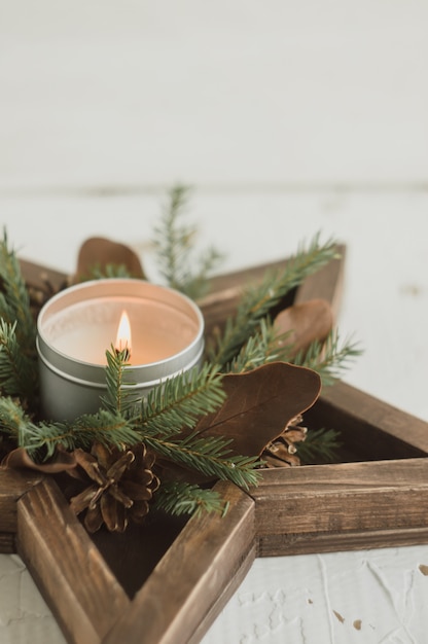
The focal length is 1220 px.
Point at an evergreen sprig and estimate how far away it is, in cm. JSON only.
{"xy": [268, 298], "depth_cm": 61.1}
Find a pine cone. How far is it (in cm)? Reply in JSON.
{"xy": [114, 486], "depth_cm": 51.5}
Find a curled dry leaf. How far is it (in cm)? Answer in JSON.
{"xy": [261, 405], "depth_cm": 51.5}
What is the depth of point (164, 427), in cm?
51.1
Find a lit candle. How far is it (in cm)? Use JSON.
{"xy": [105, 328], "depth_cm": 58.8}
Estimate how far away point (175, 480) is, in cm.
52.9
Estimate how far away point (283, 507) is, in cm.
51.9
